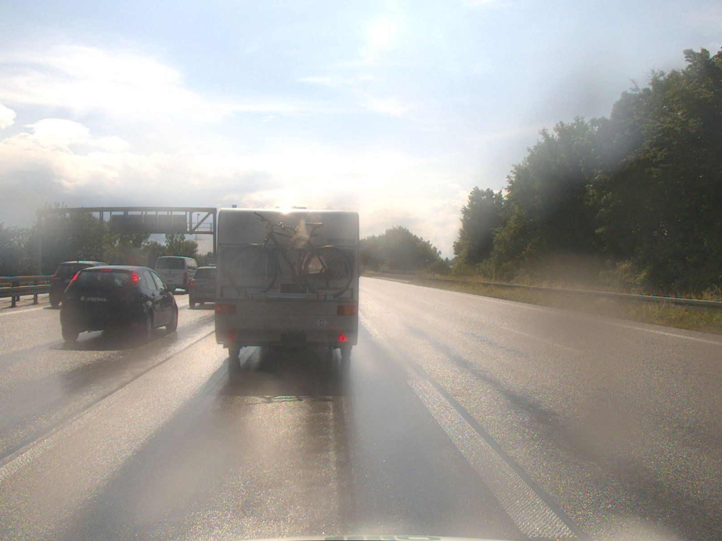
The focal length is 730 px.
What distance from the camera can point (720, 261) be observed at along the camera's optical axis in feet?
83.8

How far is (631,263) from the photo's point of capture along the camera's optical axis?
33.3 metres

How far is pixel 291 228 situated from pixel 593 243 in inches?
1237

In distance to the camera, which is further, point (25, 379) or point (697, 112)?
point (697, 112)

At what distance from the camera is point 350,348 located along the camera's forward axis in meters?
10.8

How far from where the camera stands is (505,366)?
38.1 ft

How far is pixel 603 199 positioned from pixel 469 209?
111 ft

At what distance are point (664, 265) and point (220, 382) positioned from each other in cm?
2472

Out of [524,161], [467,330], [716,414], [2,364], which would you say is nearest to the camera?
[716,414]

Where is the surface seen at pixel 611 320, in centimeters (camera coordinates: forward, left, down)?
(2291, -781, 149)

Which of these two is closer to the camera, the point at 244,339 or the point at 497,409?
the point at 497,409

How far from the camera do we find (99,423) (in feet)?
23.2

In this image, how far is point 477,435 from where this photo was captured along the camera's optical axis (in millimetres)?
6688

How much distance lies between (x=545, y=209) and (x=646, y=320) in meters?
19.8

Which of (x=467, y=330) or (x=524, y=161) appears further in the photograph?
(x=524, y=161)

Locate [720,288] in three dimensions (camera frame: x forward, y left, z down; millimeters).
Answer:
(24778, -12096, 571)

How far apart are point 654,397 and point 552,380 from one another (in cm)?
170

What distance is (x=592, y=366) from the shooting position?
11691mm

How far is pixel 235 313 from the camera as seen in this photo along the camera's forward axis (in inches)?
410

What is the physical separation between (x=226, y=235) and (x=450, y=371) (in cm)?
387

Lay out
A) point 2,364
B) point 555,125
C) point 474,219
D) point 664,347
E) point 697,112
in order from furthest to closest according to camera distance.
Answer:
point 474,219 → point 555,125 → point 697,112 → point 664,347 → point 2,364

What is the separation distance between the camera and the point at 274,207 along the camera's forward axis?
1107cm

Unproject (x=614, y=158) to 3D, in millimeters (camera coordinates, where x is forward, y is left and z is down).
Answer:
(32664, -11274, -4775)
